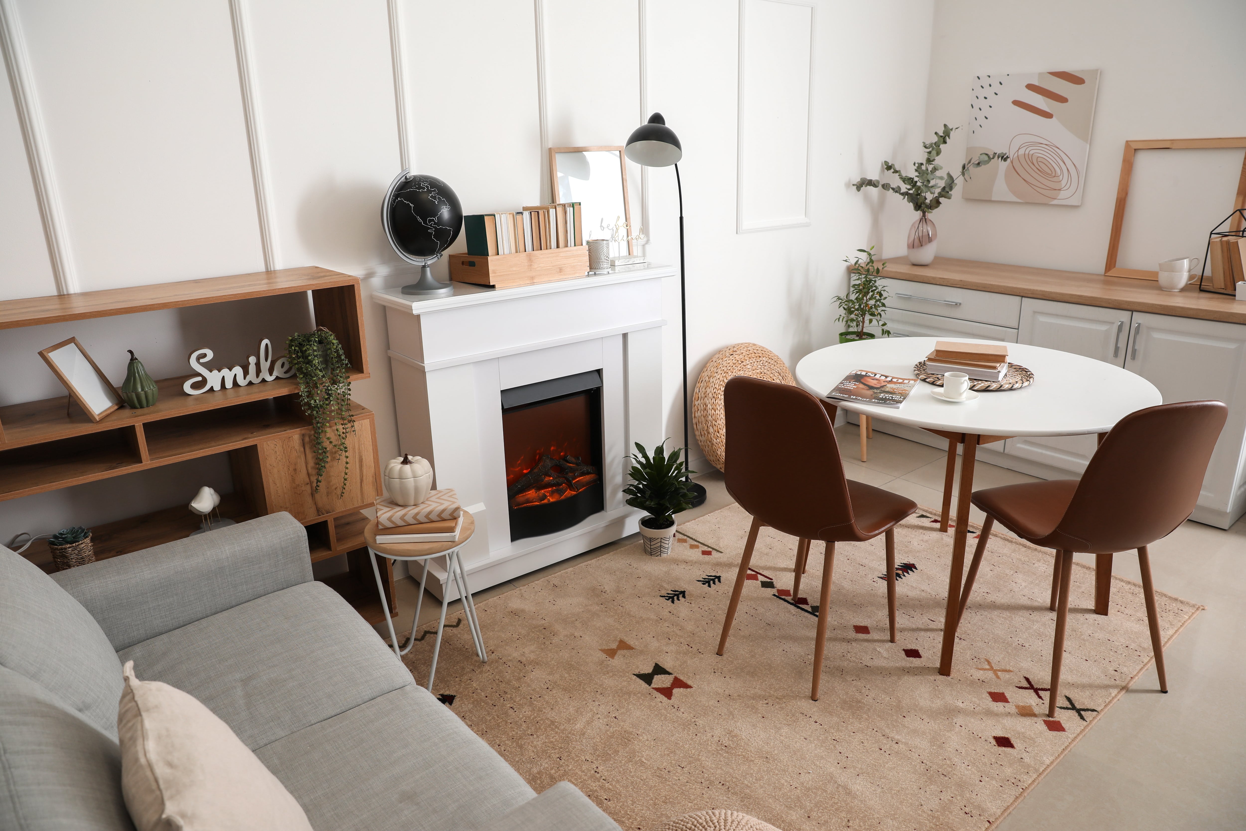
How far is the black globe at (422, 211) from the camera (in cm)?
256.8
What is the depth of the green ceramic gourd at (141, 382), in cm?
216.0
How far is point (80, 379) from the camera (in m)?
2.08
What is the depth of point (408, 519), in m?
2.24
